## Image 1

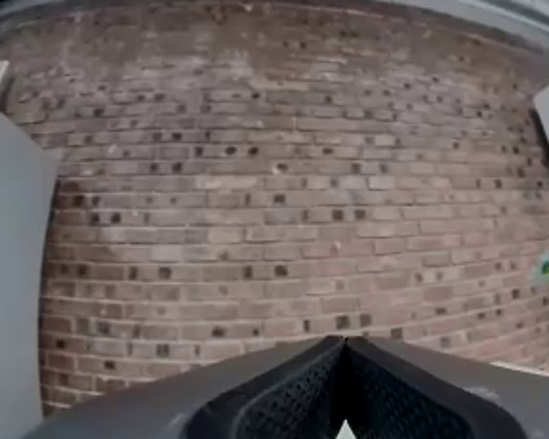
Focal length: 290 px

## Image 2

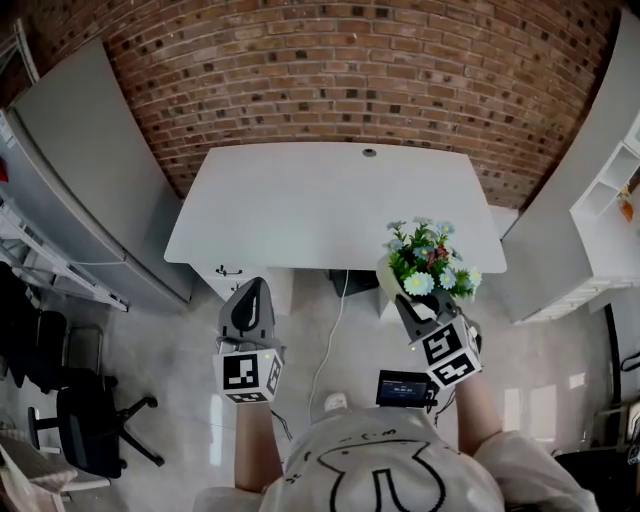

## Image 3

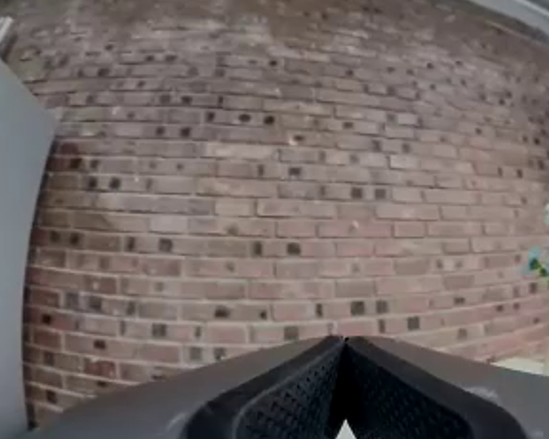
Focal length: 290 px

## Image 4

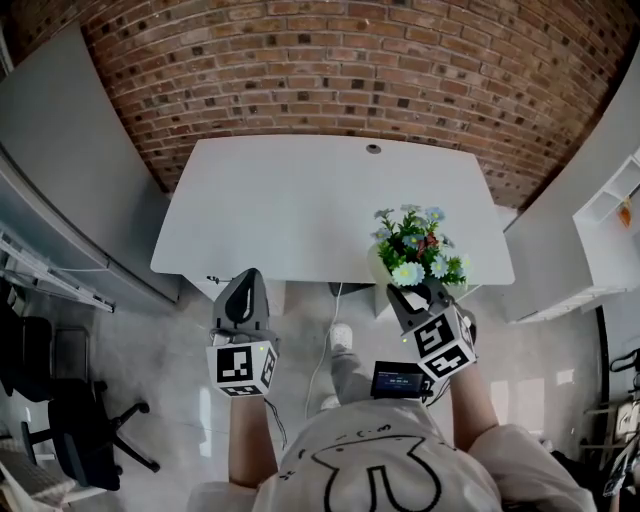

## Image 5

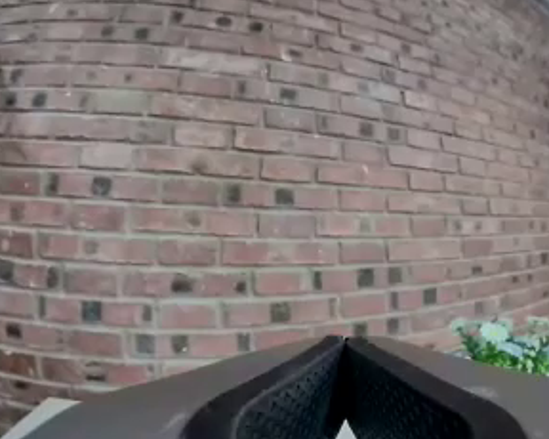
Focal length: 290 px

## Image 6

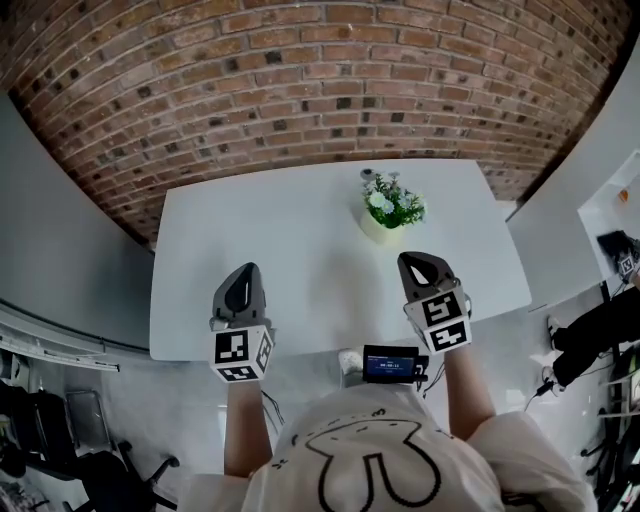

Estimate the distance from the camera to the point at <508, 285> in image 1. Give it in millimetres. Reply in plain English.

From the lens, the point at <508, 285> in image 1 is about 868 millimeters away.

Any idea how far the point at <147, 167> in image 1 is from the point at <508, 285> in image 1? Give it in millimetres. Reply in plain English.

distance from the point at <147, 167> in image 1 to the point at <508, 285> in image 1 is roughly 1386 millimeters

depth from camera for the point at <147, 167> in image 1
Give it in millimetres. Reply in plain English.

The point at <147, 167> in image 1 lies at roughly 970 millimeters from the camera.

